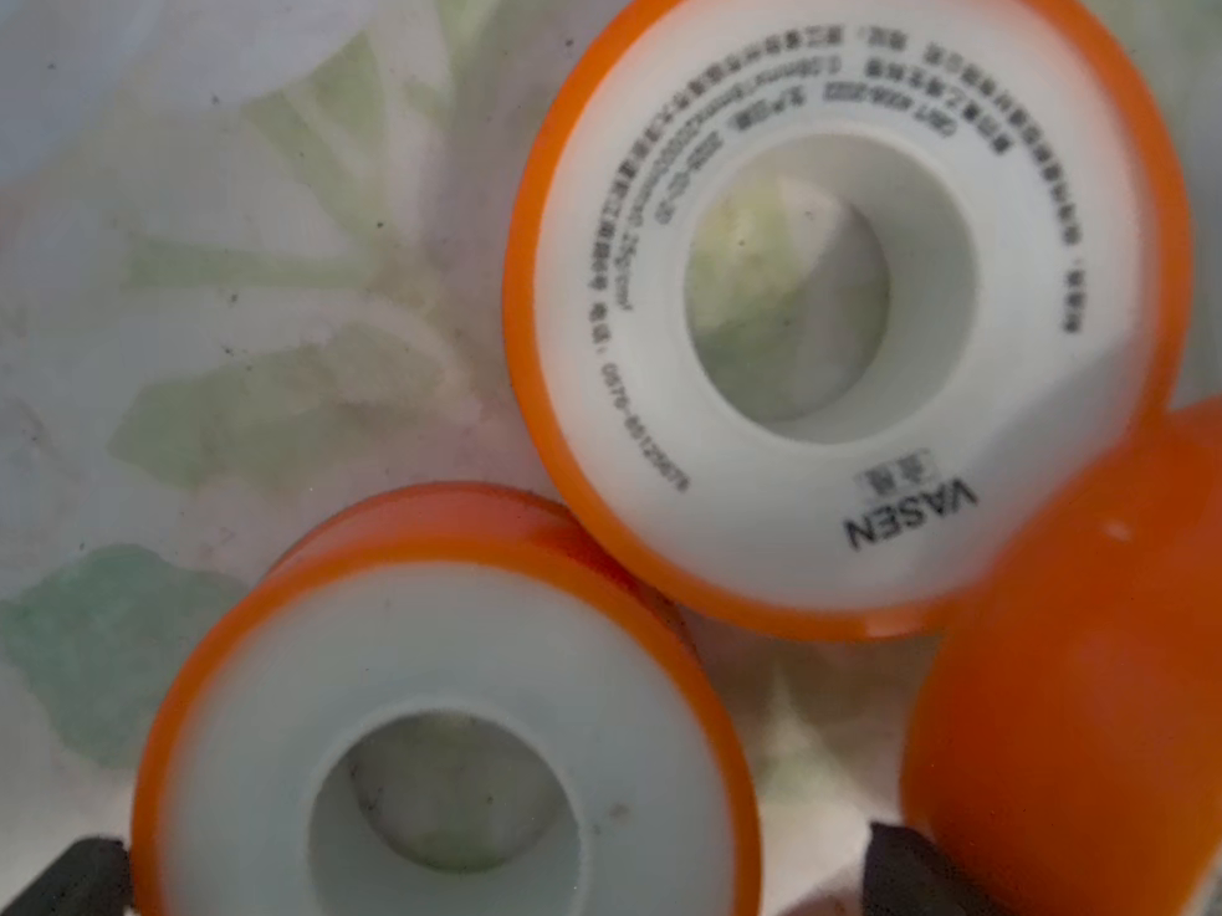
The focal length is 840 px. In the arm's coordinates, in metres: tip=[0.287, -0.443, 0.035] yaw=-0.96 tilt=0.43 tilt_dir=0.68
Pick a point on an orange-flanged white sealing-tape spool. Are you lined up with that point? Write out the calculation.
Orange-flanged white sealing-tape spool: at (449, 630)
Going straight down, the gripper lands at: (495, 761)
Gap right in the image ≈ -0.004 m
Gap up in the image ≈ 0.025 m
Image right, in the arm's axes = (cos(yaw), sin(yaw)) = (cos(-0.96), sin(-0.96)) = (0.574, -0.819)
Image up, in the arm's axes = (-sin(yaw), cos(yaw)) = (0.819, 0.574)
Move = gap right × image right + gap up × image up = -0.004 × (0.574, -0.819) + 0.025 × (0.819, 0.574) = (0.018, 0.018) m
Goal = tip + move = (0.287, -0.443) + (0.018, 0.018) = (0.305, -0.425) m
Distance to move = √(0.018² + 0.018²) = 0.025 m
Lined up (within 0.02 m)? 0.025 ≥ 0.02, so no
